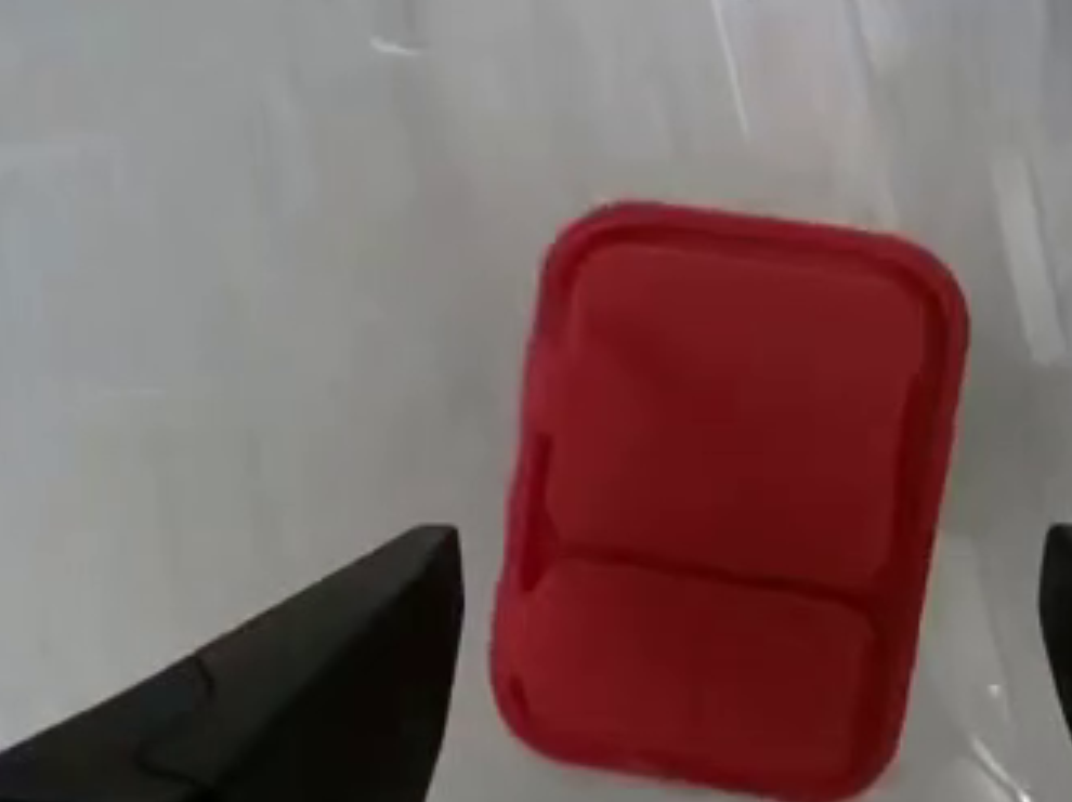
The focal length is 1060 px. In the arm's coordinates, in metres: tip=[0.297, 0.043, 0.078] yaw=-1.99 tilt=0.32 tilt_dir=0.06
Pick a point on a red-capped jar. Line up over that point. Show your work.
Red-capped jar: pixel (735, 501)
Going straight down, the gripper lands at: (766, 572)
Offset right in the image ≈ -0.003 m
Offset up in the image ≈ 0.009 m
Image right, in the arm's axes = (cos(yaw), sin(yaw)) = (cos(-1.99), sin(-1.99)) = (-0.407, -0.913)
Image up, in the arm's axes = (-sin(yaw), cos(yaw)) = (0.913, -0.407)
Move = offset right × image right + offset up × image up = -0.003 × (-0.407, -0.913) + 0.009 × (0.913, -0.407) = (0.009, -0.001) m
New position = tip + move = (0.297, 0.043) + (0.009, -0.001) = (0.306, 0.042) m
Length of the move = √(0.009² + (-0.001)²) = 0.009 m
Lined up to begin with (within 0.02 m)? 0.009 < 0.02, so yes
